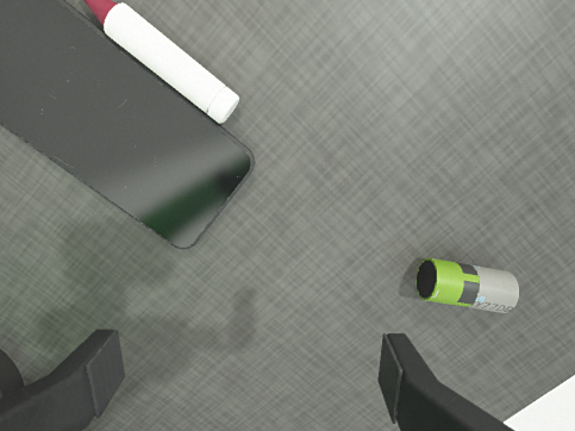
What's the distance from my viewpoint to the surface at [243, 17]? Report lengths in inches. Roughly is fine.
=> 7 inches
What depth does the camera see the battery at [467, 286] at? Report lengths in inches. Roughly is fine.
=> 8 inches
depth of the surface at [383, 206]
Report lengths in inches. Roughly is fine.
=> 8 inches
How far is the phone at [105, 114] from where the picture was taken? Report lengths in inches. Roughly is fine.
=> 7 inches
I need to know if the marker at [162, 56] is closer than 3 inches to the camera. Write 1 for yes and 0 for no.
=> 0
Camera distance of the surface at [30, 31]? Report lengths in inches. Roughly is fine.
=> 7 inches
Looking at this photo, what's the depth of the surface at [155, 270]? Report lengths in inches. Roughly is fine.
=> 9 inches
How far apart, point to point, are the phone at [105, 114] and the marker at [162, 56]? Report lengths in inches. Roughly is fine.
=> 2 inches
